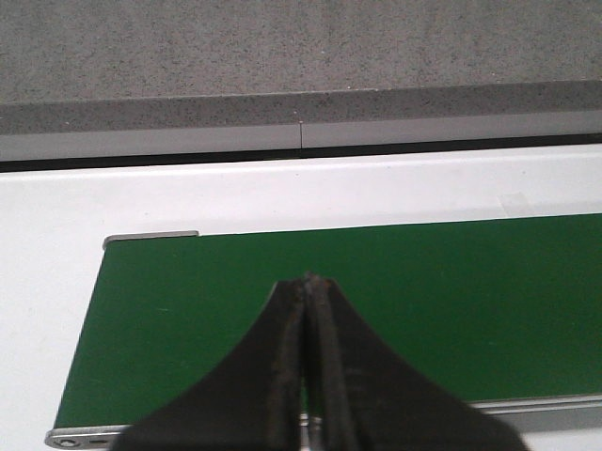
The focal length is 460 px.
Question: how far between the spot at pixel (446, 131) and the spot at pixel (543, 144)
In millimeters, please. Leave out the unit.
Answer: 126

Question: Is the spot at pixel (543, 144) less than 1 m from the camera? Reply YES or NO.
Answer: YES

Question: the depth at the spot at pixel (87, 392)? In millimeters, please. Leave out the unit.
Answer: 303

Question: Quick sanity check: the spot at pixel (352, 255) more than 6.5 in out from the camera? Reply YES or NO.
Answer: YES

